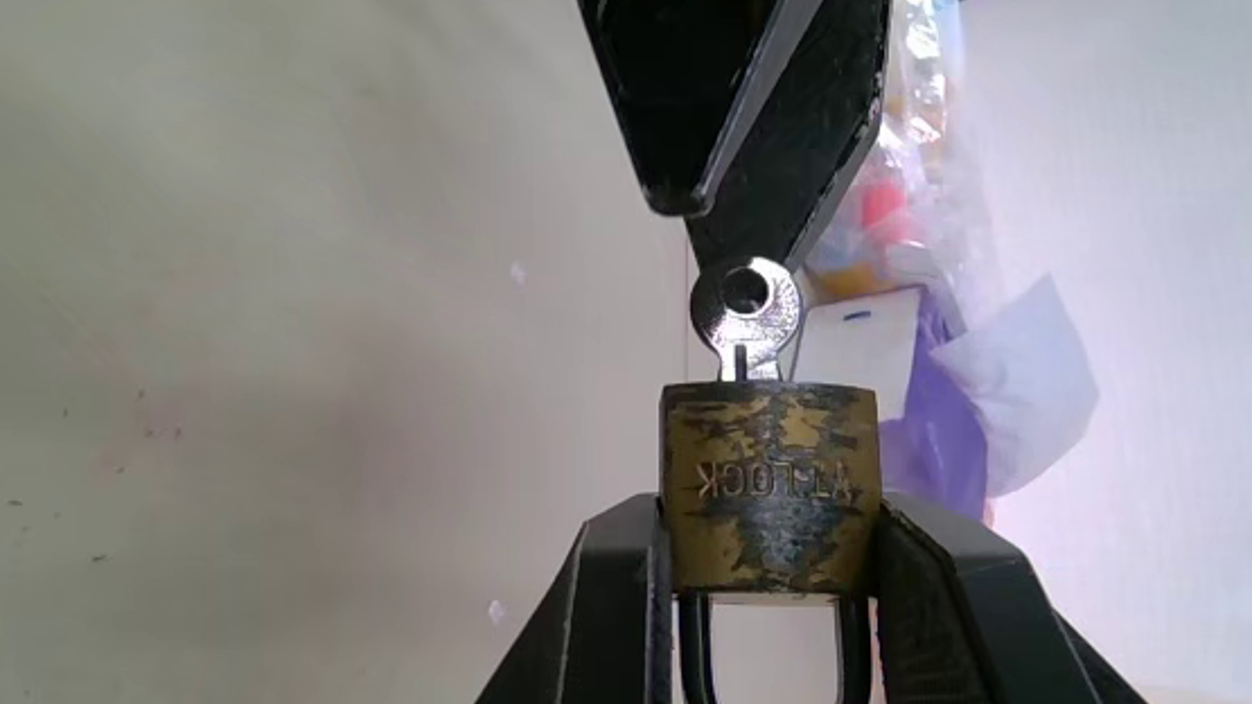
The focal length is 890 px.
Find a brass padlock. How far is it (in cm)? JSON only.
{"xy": [774, 488], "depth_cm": 9.4}
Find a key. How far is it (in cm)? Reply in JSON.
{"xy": [750, 305], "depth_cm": 10.6}
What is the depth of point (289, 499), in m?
0.154
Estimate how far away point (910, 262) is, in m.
0.386
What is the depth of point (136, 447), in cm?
13.4
